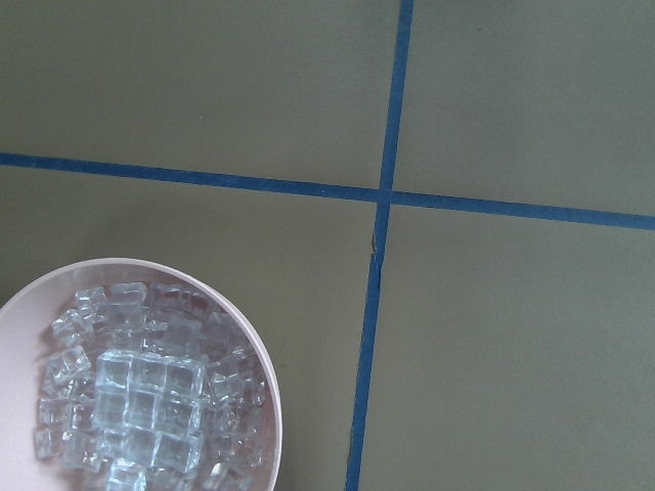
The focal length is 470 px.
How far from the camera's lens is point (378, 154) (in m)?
0.368

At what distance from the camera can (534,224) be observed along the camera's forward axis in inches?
14.05

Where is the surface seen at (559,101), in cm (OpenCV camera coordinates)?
(17.4, -10.8, 35.7)

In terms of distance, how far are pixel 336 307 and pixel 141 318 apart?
5.57 inches

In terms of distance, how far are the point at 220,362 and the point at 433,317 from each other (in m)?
0.161

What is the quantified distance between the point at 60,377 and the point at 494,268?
1.066 feet

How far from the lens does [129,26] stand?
388 mm

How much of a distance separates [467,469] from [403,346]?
103mm

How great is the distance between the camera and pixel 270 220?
37.4 centimetres

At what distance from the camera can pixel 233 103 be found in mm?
379

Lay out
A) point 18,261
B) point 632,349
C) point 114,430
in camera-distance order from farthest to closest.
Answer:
point 18,261 > point 632,349 > point 114,430

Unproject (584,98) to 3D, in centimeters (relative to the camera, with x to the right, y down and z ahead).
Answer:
(19.3, -10.9, 35.6)

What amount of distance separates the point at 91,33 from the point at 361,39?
0.733 ft

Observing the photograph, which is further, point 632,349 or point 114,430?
point 632,349

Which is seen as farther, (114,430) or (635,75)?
(635,75)

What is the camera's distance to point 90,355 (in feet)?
1.096

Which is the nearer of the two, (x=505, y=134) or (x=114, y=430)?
(x=114, y=430)

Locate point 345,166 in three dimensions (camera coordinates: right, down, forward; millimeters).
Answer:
(13, -61, 370)

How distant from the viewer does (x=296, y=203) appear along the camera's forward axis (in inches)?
14.66

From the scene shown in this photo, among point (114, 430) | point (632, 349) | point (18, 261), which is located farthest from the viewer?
point (18, 261)

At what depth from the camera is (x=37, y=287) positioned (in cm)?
29.1

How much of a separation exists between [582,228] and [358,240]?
0.168 metres

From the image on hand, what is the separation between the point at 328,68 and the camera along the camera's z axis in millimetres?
373
